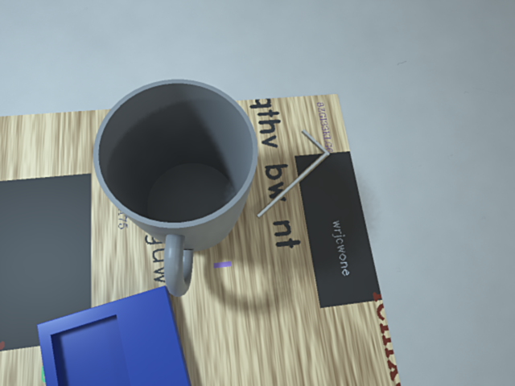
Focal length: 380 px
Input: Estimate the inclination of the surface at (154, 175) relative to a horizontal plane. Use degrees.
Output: approx. 84°
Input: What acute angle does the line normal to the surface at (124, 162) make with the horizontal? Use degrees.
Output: approx. 3°
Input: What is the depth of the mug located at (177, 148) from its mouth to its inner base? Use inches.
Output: approx. 4.0 inches
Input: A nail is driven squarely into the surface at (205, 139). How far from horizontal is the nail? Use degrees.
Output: approx. 4°
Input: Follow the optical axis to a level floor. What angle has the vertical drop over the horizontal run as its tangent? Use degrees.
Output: approx. 71°
